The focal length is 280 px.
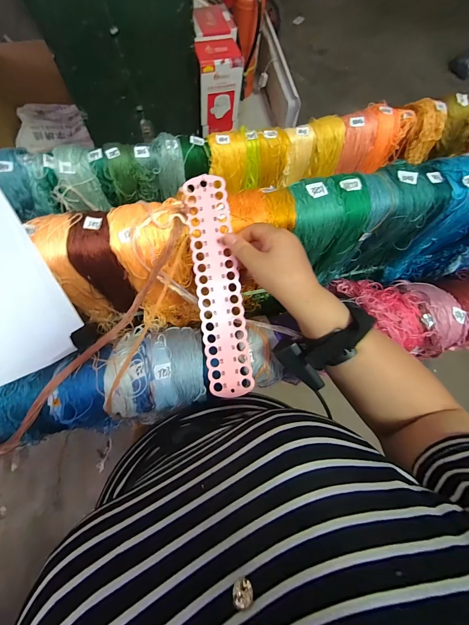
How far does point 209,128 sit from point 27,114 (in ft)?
3.744

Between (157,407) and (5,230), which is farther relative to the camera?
(157,407)

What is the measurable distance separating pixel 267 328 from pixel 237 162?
0.335 metres

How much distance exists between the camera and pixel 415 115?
0.561 meters

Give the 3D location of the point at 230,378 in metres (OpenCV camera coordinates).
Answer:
(-0.007, 0.085, 0.382)

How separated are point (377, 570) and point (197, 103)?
1.158 metres

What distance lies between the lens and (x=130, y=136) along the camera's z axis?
94.8cm

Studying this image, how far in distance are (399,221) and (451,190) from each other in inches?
3.47

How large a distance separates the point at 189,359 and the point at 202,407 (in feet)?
0.270

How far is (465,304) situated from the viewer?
0.447 metres

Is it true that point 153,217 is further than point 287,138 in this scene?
No

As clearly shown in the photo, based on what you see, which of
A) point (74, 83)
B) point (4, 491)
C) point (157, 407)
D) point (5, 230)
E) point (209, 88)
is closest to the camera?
point (5, 230)

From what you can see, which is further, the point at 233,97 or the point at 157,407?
the point at 233,97

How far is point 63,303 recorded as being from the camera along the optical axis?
345 mm

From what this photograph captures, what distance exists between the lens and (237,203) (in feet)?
1.272

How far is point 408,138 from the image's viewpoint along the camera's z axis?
1.898ft

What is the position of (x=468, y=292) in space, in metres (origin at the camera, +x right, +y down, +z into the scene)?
(0.351, -0.033, 0.450)

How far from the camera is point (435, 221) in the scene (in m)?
0.476

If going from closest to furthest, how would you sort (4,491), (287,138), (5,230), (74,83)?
1. (5,230)
2. (287,138)
3. (74,83)
4. (4,491)

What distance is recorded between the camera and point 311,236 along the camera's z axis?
0.421 metres

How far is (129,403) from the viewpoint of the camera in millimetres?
391

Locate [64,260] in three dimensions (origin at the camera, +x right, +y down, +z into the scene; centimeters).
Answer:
(-22.4, -6.9, 35.6)

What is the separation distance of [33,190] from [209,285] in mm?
384
